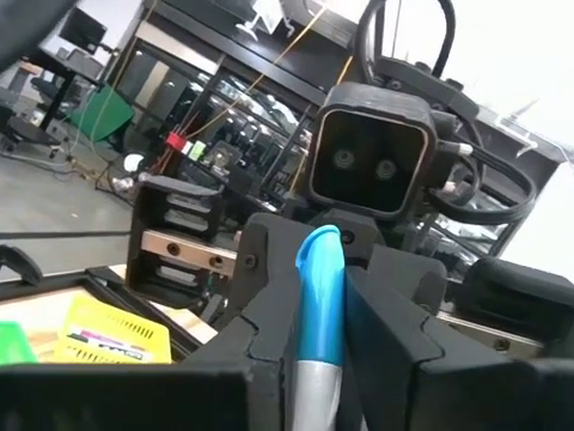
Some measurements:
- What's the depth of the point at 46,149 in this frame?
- 409.7 centimeters
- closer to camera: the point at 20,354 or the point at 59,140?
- the point at 20,354
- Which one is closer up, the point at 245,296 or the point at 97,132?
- the point at 245,296
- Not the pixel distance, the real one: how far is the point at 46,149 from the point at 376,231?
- 476.7 centimeters
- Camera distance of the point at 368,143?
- 16.3 centimeters
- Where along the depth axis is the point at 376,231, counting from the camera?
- 16.4 centimeters
